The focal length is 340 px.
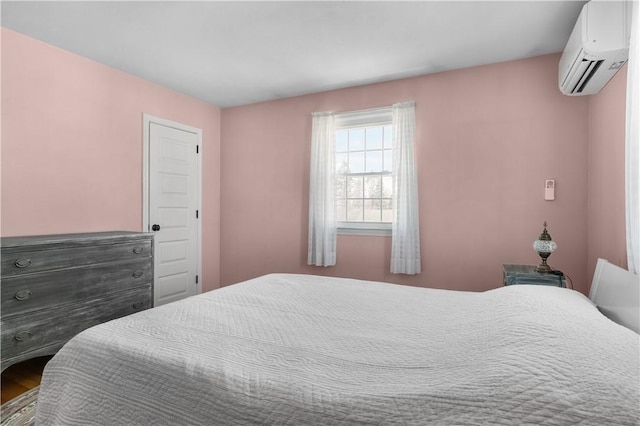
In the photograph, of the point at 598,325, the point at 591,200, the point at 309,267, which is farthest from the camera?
the point at 309,267

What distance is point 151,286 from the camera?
10.5ft

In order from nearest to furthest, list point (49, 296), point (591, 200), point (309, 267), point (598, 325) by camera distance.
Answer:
1. point (598, 325)
2. point (49, 296)
3. point (591, 200)
4. point (309, 267)

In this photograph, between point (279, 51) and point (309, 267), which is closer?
point (279, 51)

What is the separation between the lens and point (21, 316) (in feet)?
7.61

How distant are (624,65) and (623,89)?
16 centimetres

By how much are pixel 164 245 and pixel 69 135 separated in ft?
4.97

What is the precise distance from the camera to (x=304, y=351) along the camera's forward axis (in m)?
1.22

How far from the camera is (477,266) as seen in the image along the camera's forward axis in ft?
11.1

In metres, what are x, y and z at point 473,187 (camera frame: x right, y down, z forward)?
(1.54, -0.26, 3.41)

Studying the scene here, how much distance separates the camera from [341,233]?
408 cm

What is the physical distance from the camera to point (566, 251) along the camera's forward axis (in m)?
3.07

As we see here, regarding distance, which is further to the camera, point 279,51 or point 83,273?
point 279,51

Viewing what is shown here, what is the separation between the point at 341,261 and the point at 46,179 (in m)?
3.02

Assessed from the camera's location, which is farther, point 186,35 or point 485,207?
point 485,207

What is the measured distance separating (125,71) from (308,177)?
2.31 m

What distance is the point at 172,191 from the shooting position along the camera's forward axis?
4.19 meters

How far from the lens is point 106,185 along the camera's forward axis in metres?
3.50

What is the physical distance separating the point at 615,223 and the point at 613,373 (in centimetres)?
211

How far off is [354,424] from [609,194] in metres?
2.75

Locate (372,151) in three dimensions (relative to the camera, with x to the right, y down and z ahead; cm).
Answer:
(63, -73, 404)

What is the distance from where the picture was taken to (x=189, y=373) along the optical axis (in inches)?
42.5

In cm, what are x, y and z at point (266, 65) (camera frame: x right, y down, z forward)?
(-54, -150, 344)
